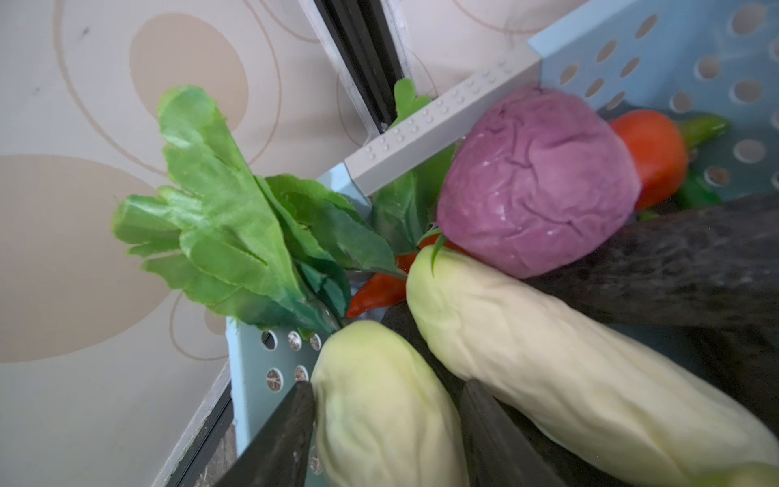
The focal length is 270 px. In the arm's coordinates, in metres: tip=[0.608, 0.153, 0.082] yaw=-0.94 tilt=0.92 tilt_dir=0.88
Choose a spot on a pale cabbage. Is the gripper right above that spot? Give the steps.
Pale cabbage: at (379, 421)
Spot straight below the gripper: (383, 401)
Error right in the image ~ 0.006 m
Error up in the image ~ -0.003 m
Image right, in the arm's axes = (cos(yaw), sin(yaw)) = (cos(-0.94), sin(-0.94)) = (0.590, -0.808)
Image up, in the arm's axes = (-sin(yaw), cos(yaw)) = (0.808, 0.590)
Move = error right * image right + error up * image up = 0.006 * (0.590, -0.808) + (-0.003) * (0.808, 0.590) = (0.001, -0.007) m
Target = tip + move = (0.608, 0.153) + (0.001, -0.007) = (0.609, 0.146) m
Distance to move = sqrt(0.001**2 + (-0.007)**2) = 0.007 m
Lined up (within 0.02 m)? 0.007 < 0.02, so yes
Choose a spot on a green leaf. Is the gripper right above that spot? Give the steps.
Green leaf: at (219, 202)
Spot straight below the gripper: (383, 401)
Error right in the image ~ -0.036 m
Error up in the image ~ 0.054 m
Image right, in the arm's axes = (cos(yaw), sin(yaw)) = (cos(-0.94), sin(-0.94)) = (0.590, -0.808)
Image up, in the arm's axes = (-sin(yaw), cos(yaw)) = (0.808, 0.590)
Move = error right * image right + error up * image up = -0.036 * (0.590, -0.808) + 0.054 * (0.808, 0.590) = (0.022, 0.061) m
Target = tip + move = (0.608, 0.153) + (0.022, 0.061) = (0.630, 0.214) m
Distance to move = sqrt(0.022**2 + 0.061**2) = 0.065 m
Lined up (within 0.02 m)? 0.065 >= 0.02, so no
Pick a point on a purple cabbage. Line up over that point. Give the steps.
Purple cabbage: at (536, 181)
Spot straight below the gripper: (383, 401)
Error right in the image ~ 0.055 m
Error up in the image ~ 0.054 m
Image right, in the arm's axes = (cos(yaw), sin(yaw)) = (cos(-0.94), sin(-0.94)) = (0.590, -0.808)
Image up, in the arm's axes = (-sin(yaw), cos(yaw)) = (0.808, 0.590)
Move = error right * image right + error up * image up = 0.055 * (0.590, -0.808) + 0.054 * (0.808, 0.590) = (0.076, -0.013) m
Target = tip + move = (0.608, 0.153) + (0.076, -0.013) = (0.684, 0.140) m
Distance to move = sqrt(0.076**2 + (-0.013)**2) = 0.077 m
Lined up before the move (within 0.02 m)? 0.077 >= 0.02, so no
